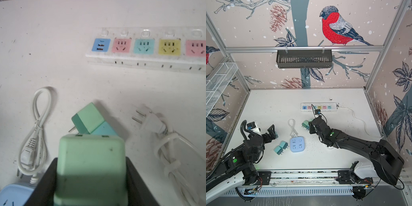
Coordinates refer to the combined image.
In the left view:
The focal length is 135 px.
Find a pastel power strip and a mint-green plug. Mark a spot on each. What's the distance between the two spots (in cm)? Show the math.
Pastel power strip: at (190, 62), depth ≈ 21.7 cm
Mint-green plug: at (91, 149), depth ≈ 7.8 cm
Difference in the image plane ≈ 17.6 cm
Depth difference = 21.7 − 7.8 = 13.9 cm
Total distance = √(difference in the image plane² + depth difference²) = √(17.6² + 13.9²) = 22.4 cm
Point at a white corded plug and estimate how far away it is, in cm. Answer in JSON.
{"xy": [149, 121], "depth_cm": 19.7}
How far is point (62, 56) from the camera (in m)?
0.338
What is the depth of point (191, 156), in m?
0.186
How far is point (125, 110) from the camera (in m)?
0.238
